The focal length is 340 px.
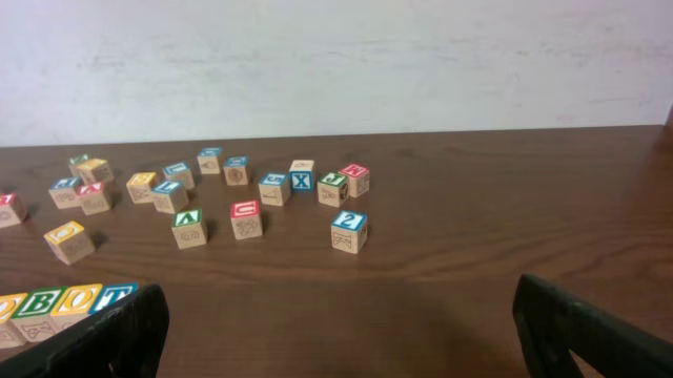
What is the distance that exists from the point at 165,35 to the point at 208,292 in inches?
17.15

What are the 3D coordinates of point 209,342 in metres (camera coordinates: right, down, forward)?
(-0.099, 0.125, 0.273)

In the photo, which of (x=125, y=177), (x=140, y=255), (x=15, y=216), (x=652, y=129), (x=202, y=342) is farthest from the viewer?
(x=652, y=129)

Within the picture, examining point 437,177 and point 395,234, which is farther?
point 437,177

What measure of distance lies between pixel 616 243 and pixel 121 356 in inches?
17.28

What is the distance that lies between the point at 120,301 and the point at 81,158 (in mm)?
552

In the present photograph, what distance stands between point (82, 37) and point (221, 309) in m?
0.525

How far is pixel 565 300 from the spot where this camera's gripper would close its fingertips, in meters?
0.057

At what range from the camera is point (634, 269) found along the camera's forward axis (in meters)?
0.320

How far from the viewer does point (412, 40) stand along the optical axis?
1.768ft

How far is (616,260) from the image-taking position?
0.328 m

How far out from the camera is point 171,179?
459 mm

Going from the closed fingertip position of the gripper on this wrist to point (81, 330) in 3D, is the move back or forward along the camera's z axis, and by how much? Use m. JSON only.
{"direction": "back", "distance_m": 0.028}

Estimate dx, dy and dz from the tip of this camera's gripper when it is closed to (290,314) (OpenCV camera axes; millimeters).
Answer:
(-36, 75, 198)

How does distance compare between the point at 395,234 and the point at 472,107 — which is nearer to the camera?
the point at 395,234

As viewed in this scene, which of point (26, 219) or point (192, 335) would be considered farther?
point (26, 219)

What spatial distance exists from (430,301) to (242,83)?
46.1 cm

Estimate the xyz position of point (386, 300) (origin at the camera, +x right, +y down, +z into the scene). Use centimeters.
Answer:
(4.7, 10.0, 30.1)

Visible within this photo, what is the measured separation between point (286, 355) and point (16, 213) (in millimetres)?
405

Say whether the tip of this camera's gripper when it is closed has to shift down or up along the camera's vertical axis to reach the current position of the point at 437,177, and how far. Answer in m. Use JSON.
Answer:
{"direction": "up", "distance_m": 0.048}

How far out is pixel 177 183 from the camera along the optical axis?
0.433m

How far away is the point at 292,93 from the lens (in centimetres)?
58.6

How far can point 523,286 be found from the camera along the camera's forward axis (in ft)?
0.300

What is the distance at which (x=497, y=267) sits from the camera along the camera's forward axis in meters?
0.329

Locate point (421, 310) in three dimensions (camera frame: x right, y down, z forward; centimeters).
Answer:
(7.5, 10.5, 29.0)

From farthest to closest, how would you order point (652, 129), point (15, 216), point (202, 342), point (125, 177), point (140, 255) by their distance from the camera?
1. point (652, 129)
2. point (125, 177)
3. point (15, 216)
4. point (140, 255)
5. point (202, 342)

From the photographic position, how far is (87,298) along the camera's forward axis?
27.8 centimetres
